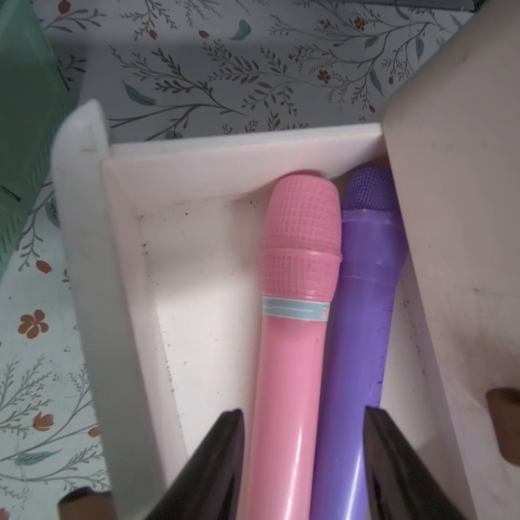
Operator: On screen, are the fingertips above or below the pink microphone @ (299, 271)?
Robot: Below.
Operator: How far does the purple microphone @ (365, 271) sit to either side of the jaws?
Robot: Right: 3.5 centimetres.
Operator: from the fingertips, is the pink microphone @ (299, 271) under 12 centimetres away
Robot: Yes.
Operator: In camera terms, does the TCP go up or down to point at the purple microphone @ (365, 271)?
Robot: Up.
